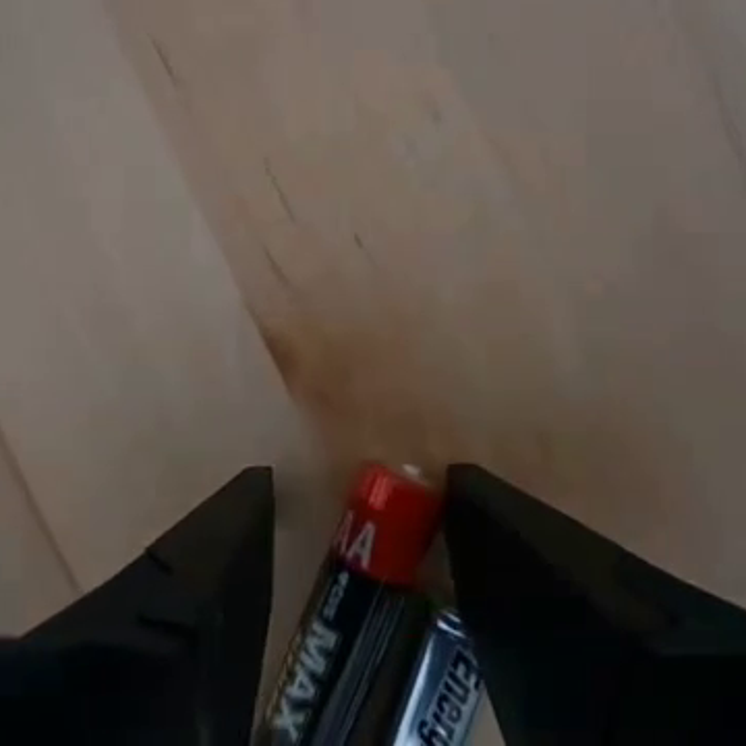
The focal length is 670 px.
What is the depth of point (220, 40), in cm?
10.3
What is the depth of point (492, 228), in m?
0.103
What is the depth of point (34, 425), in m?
0.108
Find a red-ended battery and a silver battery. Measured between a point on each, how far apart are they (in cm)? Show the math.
Red-ended battery: at (363, 601), depth ≈ 9.4 cm
Silver battery: at (442, 697), depth ≈ 9.5 cm
Offset in the image plane ≈ 1.8 cm
Depth offset = 9.5 - 9.4 = 0.1 cm
Total distance = √(offset in the image plane² + depth offset²) = √(1.8² + 0.1²) = 1.8 cm
